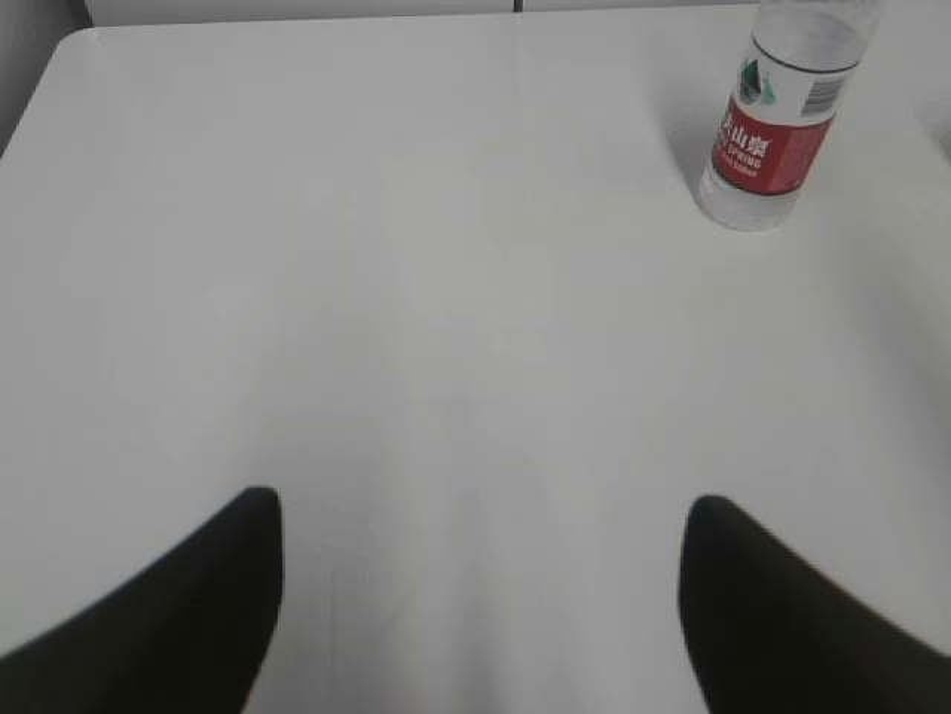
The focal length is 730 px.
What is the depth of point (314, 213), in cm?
48.6
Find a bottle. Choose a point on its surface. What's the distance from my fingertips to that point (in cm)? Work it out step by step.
Where the fingertips would meet: at (493, 533), depth ≈ 12.0 cm
Bottle: at (807, 48), depth ≈ 37.2 cm
Forward = object depth − fingertip depth = 37.2 − 12.0 = 25.2 cm
Right of the fingertips ≈ 16.3 cm
Down from the fingertips ≈ -17.8 cm
Total distance = √(forward² + right² + down²) = √(25.2² + 16.3² + (-17.8)²) = 34.9 cm
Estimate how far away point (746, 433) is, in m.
0.380
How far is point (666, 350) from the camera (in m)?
0.414
